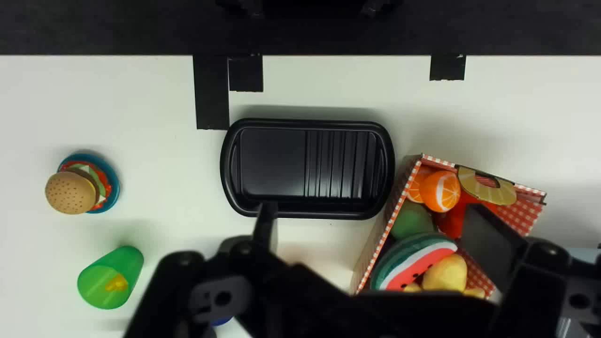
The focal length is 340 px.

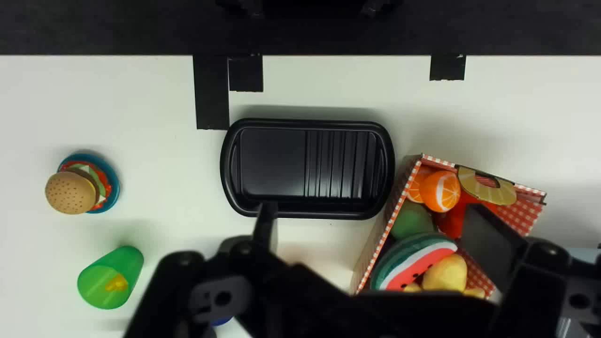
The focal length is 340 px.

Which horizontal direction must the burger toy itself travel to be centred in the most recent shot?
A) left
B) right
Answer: B
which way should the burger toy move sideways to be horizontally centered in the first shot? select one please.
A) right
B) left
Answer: A
